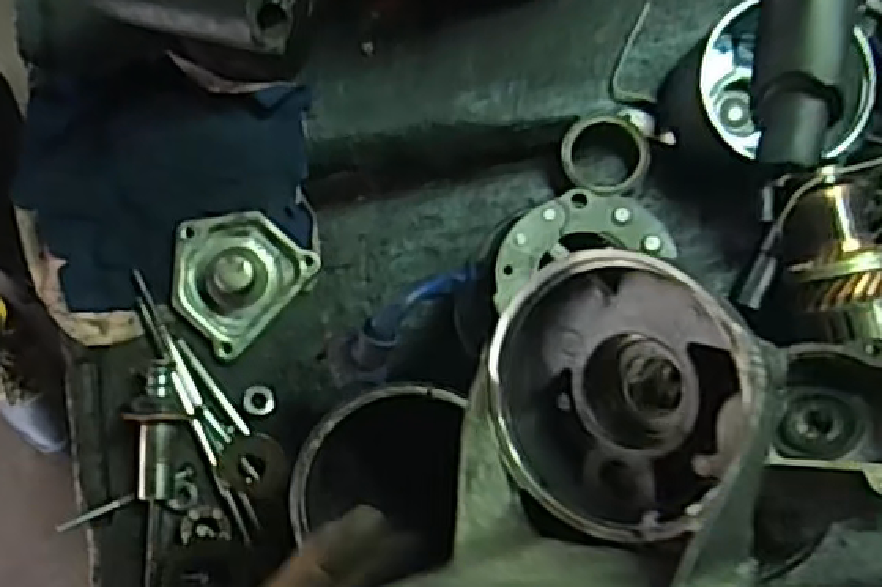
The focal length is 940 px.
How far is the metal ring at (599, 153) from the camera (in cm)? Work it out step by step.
Endpoints: (557, 152), (652, 152)
True span ≈ 5.4 cm
Apparent span = 652 - 557 = 95 px
Distance from the camera = focal length × true span / apparent span = 940 × 5.4 / 95 = 53.4 cm
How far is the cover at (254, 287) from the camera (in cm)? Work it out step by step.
Endpoints: (316, 250), (213, 356)
True span ≈ 8.4 cm
Apparent span = √((316 - 213)² + (356 - 250)²) = 148 px
Distance from the camera = focal length × true span / apparent span = 940 × 8.4 / 148 = 53.4 cm
